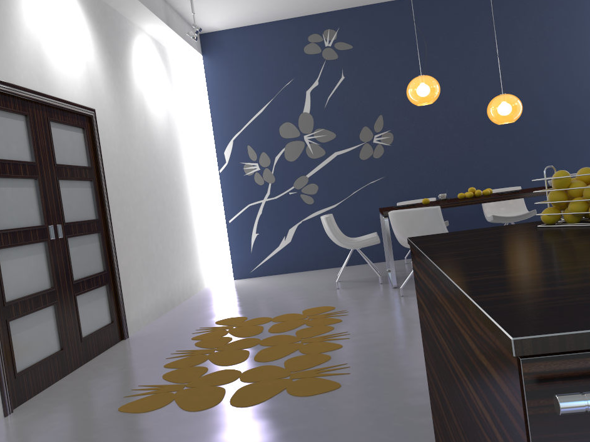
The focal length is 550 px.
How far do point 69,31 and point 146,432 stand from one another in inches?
136

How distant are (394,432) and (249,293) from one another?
429 cm

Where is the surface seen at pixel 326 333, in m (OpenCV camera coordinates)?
(0.24, 0.84, 4.16)

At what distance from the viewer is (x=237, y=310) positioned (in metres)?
5.58

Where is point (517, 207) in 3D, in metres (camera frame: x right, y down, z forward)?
(2.78, -0.16, 6.94)

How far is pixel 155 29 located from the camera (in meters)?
6.42

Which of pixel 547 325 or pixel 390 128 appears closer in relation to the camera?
pixel 547 325

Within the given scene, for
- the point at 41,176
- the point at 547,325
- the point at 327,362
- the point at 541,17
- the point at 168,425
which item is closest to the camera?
the point at 547,325

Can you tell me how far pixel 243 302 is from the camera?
5962 mm

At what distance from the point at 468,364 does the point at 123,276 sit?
452cm

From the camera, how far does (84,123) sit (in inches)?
187

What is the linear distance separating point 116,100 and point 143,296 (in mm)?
1932

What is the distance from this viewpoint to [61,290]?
4.05 metres

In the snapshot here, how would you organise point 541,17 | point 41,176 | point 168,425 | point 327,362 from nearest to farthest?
point 168,425
point 327,362
point 41,176
point 541,17

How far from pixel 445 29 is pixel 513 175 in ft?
7.09

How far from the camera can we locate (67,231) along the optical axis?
167 inches

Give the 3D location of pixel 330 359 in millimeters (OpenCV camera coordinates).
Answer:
(225, 872, 3507)

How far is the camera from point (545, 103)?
7.30 metres

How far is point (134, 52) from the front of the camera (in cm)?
606

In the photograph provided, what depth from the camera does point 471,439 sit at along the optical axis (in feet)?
3.39

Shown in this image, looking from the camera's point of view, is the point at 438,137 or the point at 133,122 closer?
the point at 133,122

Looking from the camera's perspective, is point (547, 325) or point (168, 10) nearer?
point (547, 325)

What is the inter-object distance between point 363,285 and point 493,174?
2726 mm
